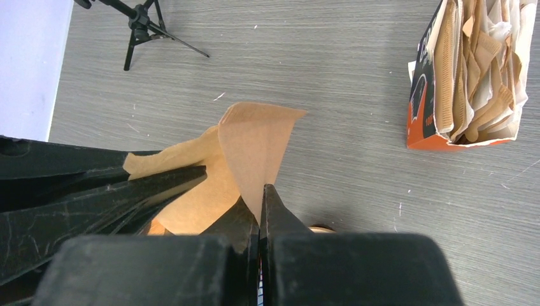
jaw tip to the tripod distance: 418 mm
